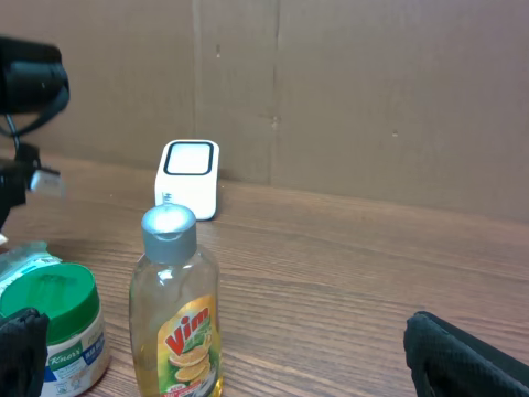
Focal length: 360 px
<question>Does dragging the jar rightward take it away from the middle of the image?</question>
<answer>no</answer>
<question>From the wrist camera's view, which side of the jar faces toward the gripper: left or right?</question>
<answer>right</answer>
